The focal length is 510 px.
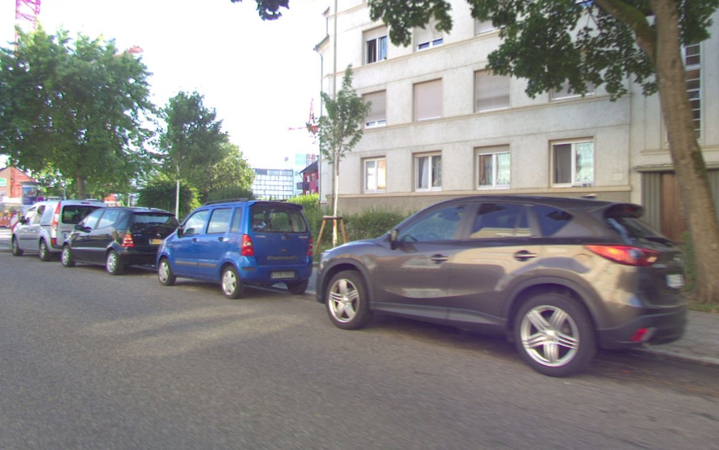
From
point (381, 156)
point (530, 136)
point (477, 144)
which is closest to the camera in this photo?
point (530, 136)

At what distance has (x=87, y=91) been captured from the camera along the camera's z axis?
2566cm

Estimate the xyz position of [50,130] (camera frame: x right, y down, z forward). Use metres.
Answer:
(-15.00, -4.52, 25.90)

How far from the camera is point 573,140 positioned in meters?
17.3

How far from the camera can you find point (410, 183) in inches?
881

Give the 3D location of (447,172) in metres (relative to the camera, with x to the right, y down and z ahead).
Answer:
(3.68, -2.13, 20.98)

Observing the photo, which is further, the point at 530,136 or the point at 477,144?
the point at 477,144

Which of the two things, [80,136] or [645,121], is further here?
[80,136]

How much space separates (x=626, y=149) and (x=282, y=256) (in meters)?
12.5

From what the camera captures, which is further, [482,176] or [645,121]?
[482,176]

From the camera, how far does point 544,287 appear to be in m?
4.54

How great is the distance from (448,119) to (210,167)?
31.4 ft

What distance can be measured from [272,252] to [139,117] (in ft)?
73.2

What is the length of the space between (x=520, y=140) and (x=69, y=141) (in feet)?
70.4

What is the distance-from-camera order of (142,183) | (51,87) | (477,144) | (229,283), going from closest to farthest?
(229,283) → (477,144) → (51,87) → (142,183)

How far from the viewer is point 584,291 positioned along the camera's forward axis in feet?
14.1

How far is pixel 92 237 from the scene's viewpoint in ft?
43.1

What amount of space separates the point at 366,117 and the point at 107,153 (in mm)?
17028

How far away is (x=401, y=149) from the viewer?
22737mm

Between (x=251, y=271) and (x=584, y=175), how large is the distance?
13.5 m

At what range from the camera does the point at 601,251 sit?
4.34 m

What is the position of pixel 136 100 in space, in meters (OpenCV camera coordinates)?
(-12.66, -6.96, 29.92)

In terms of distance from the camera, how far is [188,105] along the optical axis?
63.5 ft
